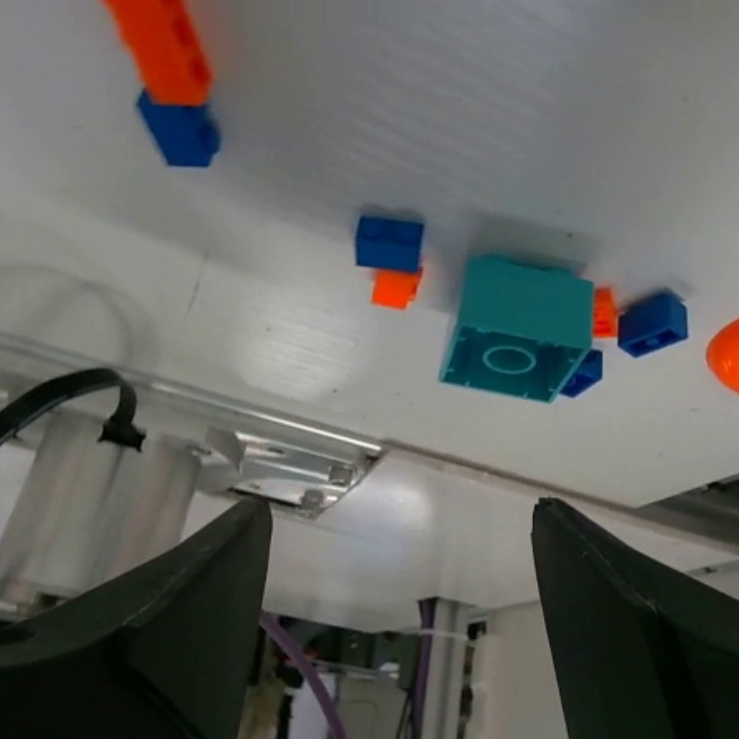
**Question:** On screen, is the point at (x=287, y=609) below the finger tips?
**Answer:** yes

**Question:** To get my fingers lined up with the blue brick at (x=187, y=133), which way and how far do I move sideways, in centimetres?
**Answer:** left 4.2 centimetres

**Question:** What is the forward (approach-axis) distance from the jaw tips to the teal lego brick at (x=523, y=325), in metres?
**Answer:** 0.030 metres

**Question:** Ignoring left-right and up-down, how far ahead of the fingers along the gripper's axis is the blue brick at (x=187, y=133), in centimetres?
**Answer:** 4.5 centimetres

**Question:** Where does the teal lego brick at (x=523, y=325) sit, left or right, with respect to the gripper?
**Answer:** right

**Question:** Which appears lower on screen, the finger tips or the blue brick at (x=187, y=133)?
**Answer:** the finger tips

